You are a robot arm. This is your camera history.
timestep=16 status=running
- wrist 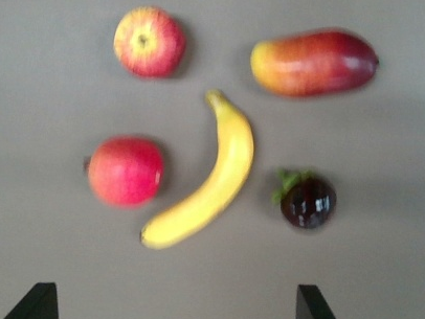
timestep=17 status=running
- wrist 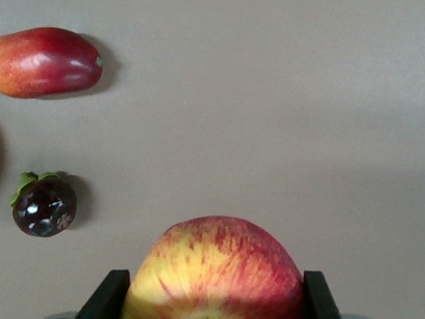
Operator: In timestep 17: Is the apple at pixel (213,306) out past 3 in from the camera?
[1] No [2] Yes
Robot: 2
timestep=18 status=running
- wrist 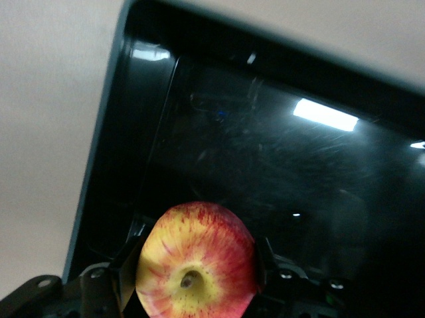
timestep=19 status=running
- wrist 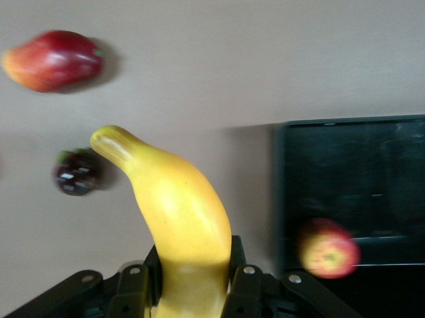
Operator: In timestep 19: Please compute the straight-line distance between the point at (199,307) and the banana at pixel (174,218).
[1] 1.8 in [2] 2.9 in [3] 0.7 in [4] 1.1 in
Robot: 1
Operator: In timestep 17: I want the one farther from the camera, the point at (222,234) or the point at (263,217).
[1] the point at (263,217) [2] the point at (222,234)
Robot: 1
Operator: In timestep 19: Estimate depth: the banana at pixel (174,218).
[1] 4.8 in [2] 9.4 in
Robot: 1
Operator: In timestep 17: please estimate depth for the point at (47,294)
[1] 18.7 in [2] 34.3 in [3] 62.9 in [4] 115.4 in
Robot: 1
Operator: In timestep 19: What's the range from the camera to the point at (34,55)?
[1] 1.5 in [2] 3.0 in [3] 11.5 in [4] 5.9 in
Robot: 3
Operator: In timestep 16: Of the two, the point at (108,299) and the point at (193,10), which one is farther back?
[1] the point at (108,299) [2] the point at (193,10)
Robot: 1
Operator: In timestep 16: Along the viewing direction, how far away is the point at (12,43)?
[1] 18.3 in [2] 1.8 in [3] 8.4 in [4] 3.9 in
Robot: 1
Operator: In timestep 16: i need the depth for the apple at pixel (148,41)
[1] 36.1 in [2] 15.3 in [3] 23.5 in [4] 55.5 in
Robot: 2
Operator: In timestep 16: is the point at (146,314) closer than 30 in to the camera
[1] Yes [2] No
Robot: 1
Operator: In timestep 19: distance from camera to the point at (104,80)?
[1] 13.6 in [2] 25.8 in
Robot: 1
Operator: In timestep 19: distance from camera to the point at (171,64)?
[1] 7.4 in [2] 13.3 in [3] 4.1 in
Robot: 2
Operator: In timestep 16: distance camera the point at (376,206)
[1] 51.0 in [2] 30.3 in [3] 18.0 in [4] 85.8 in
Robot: 3
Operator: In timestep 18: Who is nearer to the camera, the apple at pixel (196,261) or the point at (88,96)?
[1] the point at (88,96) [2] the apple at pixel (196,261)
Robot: 2
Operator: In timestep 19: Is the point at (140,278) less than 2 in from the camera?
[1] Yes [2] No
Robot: 2
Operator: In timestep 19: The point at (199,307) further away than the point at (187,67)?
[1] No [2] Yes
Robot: 1
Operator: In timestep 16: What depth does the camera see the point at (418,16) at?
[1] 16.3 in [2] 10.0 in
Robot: 1
